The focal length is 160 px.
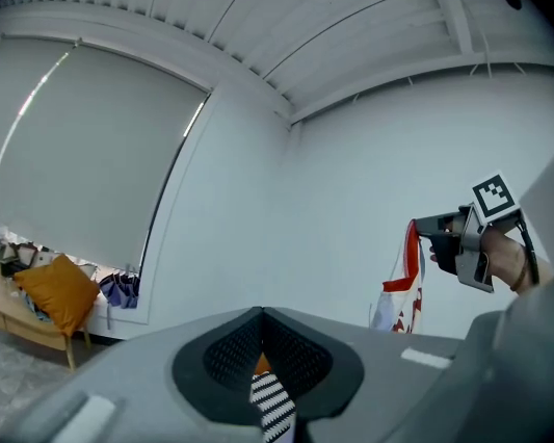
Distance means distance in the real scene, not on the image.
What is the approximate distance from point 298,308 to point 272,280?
0.373 m

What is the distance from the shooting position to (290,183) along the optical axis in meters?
1.655

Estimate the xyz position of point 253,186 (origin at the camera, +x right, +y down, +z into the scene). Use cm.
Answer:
(-23.3, -34.7, 152.3)

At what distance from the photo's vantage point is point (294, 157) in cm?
172.2

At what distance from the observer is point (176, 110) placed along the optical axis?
1155 mm

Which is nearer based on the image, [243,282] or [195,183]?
[195,183]

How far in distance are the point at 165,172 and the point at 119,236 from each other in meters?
0.657

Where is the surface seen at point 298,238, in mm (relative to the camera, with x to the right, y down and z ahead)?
(189, 147, 1343)

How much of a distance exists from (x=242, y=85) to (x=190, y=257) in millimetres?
1835

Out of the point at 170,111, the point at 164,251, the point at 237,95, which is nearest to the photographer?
the point at 164,251

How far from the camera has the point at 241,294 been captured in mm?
1373

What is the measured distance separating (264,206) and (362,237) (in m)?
0.979

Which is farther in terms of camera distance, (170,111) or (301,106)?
(301,106)

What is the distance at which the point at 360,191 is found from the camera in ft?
3.550

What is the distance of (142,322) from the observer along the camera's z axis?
0.778m

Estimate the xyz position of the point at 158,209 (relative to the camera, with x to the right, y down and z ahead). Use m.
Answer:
(-0.846, -0.097, 0.949)

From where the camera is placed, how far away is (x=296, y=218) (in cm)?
143.4

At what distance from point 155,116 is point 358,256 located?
198.9 cm

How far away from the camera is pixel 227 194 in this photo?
133.4cm

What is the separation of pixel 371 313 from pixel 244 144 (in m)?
1.704

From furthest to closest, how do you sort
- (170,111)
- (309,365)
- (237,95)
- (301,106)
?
(301,106), (237,95), (170,111), (309,365)

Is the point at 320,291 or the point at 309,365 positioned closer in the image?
the point at 309,365

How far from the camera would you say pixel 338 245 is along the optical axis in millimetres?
1074
